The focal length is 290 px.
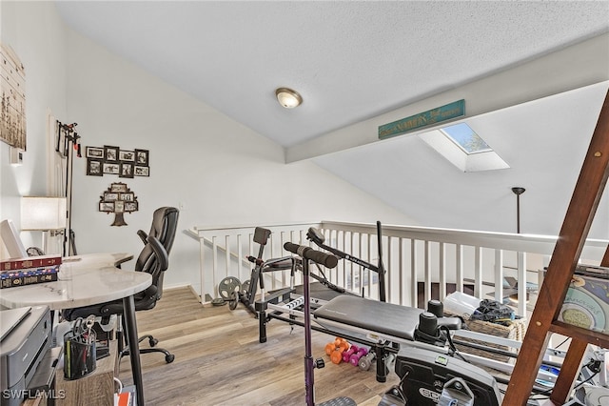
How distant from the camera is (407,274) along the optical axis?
4715mm

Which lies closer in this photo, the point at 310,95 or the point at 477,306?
the point at 477,306

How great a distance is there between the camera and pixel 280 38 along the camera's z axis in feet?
7.89

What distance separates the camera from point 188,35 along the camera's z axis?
2783 mm

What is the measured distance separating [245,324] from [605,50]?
10.3 ft

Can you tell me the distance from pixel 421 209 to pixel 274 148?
2.57 meters

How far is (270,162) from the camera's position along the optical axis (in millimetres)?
4680

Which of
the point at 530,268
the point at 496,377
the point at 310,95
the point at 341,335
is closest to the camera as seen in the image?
the point at 496,377

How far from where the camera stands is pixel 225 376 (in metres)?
1.90

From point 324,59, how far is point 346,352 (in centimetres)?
231

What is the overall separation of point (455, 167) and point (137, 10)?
11.9ft

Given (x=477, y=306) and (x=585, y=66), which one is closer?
(x=585, y=66)

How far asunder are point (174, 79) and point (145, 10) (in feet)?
3.95

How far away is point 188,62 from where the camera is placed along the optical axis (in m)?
3.27

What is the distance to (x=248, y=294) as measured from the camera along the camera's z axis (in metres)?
2.84

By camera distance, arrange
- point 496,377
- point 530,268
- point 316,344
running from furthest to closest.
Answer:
point 530,268 → point 316,344 → point 496,377

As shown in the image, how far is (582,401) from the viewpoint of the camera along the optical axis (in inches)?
36.1

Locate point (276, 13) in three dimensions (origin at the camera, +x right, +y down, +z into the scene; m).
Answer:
(-0.21, -1.44, 2.20)

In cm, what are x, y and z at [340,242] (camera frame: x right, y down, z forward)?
(47, 52, 381)

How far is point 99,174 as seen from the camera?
3.61 metres

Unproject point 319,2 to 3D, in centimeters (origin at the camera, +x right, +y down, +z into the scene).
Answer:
(10, -137, 198)

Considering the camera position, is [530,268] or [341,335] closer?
[341,335]

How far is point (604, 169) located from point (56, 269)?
82.3 inches
